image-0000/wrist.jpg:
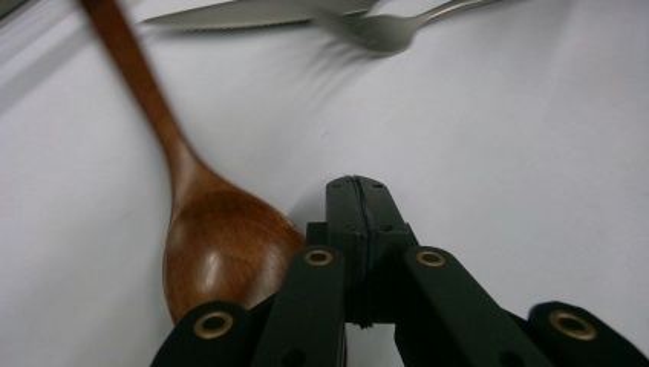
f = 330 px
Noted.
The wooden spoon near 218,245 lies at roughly 8.7 cm from the camera.
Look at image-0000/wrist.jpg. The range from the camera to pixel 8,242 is 10.3 cm.
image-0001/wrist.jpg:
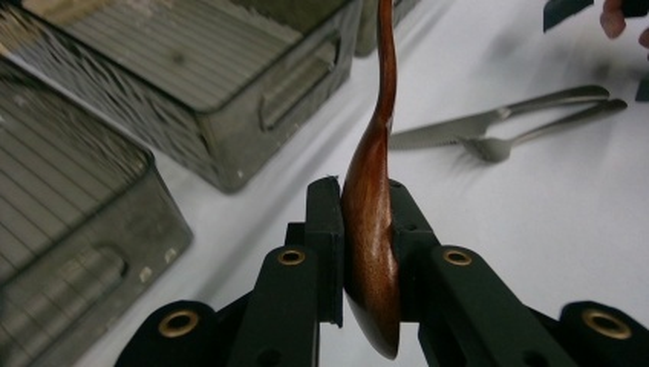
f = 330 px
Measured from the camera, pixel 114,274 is 15.0 cm away.
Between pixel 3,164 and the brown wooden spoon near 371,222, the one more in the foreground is the brown wooden spoon near 371,222.
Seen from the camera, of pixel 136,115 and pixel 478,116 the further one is pixel 478,116.
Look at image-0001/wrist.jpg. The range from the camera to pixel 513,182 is 23.7 cm.
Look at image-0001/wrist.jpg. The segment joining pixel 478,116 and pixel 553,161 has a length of 6.4 cm.
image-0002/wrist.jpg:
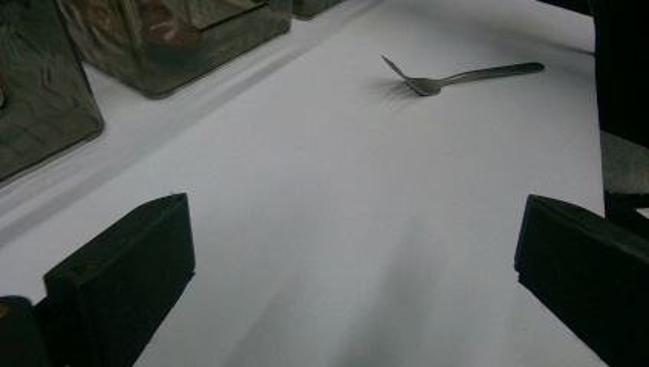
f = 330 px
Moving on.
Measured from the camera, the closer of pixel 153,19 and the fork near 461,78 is pixel 153,19.
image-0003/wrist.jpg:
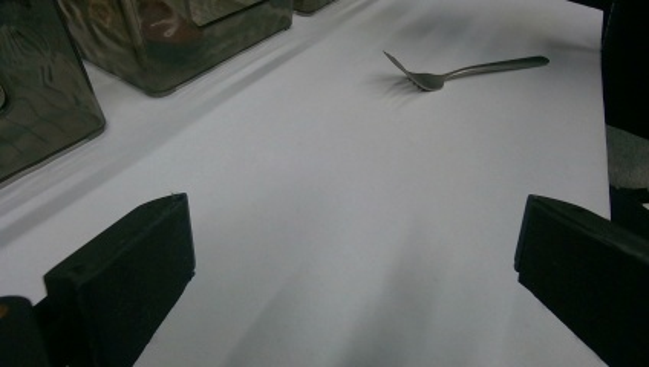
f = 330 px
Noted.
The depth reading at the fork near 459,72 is 27.3 cm.
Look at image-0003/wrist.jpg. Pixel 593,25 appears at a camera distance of 39.3 cm.
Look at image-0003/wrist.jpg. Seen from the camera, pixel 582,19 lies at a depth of 40.2 cm.
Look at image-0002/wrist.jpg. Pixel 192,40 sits 20.4 cm from the camera.
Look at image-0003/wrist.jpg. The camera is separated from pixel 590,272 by 6.5 cm.
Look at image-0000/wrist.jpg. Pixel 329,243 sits 7.7 cm from the camera.
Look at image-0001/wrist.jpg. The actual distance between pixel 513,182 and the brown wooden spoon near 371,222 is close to 20.0 cm.
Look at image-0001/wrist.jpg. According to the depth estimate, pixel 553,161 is 24.9 cm from the camera.
